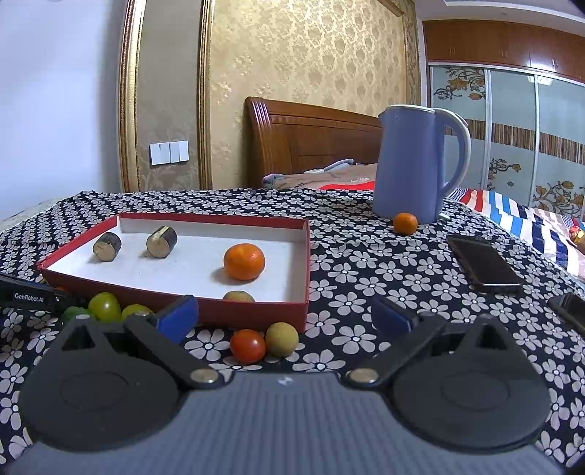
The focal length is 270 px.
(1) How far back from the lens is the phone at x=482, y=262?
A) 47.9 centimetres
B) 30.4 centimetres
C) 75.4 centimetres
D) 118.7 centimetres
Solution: B
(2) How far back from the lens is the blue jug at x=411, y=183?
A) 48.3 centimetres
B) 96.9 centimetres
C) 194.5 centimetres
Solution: A
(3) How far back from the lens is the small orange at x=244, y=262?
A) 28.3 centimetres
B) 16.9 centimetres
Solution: A
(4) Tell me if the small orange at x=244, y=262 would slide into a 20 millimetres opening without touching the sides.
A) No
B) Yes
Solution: A
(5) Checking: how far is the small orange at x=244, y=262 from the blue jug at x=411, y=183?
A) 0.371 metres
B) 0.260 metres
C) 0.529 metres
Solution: A
